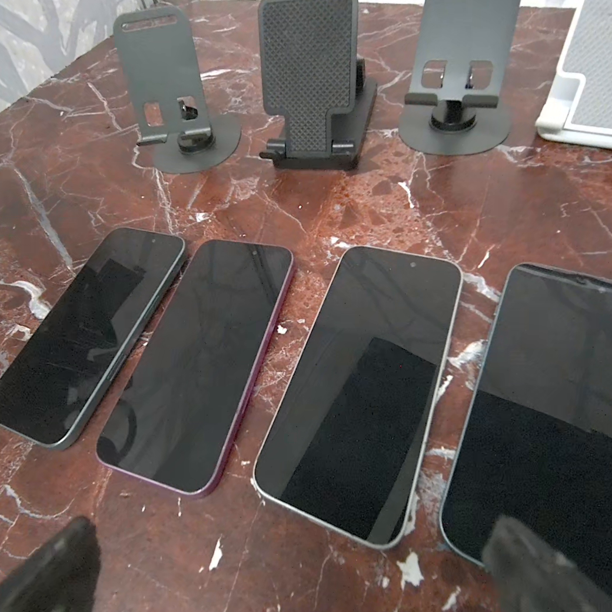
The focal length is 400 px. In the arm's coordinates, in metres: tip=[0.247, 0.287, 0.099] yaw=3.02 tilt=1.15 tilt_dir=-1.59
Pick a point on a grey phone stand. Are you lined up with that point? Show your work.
Grey phone stand: pixel (183, 131)
Spot straight below the gripper: (328, 582)
Error right in the image ≈ -0.093 m
Error up in the image ≈ 0.286 m
Image right, in the arm's axes = (cos(yaw), sin(yaw)) = (cos(3.02), sin(3.02)) = (-0.993, 0.121)
Image up, in the arm's axes = (-sin(yaw), cos(yaw)) = (-0.121, -0.993)
Move = error right × image right + error up × image up = -0.093 × (-0.993, 0.121) + 0.286 × (-0.121, -0.993) = (0.058, -0.295) m
Target = tip + move = (0.247, 0.287) + (0.058, -0.295) = (0.305, -0.008) m
Distance to move = √(0.058² + (-0.295)²) = 0.301 m
Lined up (within 0.02 m)? 0.301 ≥ 0.02, so no
